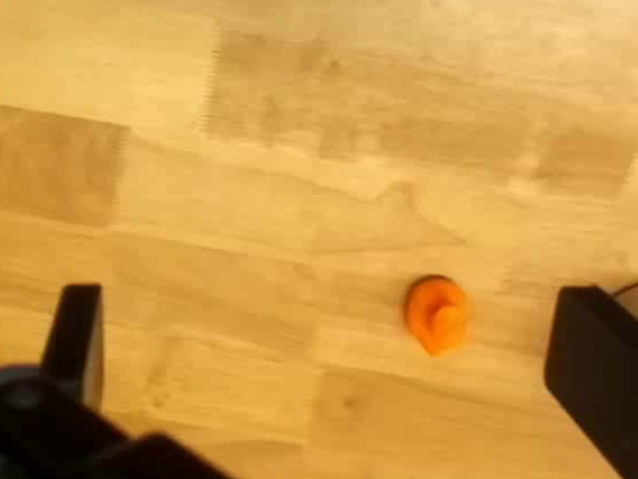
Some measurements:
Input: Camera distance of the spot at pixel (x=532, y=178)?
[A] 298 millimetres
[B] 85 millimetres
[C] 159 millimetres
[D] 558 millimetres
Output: [D] 558 millimetres
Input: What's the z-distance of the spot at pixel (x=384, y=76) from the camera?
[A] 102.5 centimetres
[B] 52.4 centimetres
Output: [B] 52.4 centimetres
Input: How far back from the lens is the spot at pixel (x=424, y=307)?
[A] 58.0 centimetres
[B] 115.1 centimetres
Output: [A] 58.0 centimetres
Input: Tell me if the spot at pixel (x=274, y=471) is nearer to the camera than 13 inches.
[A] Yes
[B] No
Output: [B] No
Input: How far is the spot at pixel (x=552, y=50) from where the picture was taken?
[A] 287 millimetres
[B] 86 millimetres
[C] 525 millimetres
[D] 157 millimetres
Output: [C] 525 millimetres
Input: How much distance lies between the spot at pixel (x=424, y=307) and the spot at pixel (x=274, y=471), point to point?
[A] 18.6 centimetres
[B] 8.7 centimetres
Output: [A] 18.6 centimetres
